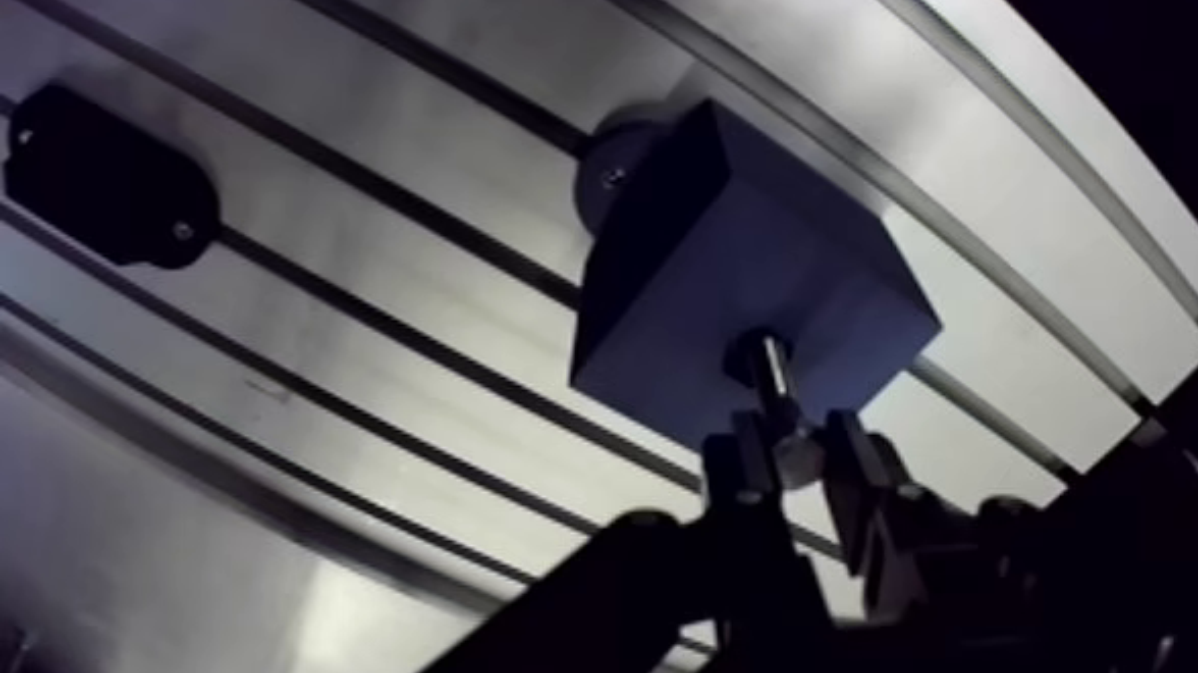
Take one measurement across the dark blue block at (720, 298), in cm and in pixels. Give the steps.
True size ≈ 9.6 cm
Opposite edges: (607, 216), (865, 402)
Size in the image = sqrt((865 - 607)^2 + (402 - 216)^2) = 318 px
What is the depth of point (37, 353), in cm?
29.0
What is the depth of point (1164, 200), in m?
0.253
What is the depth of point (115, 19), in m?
0.207
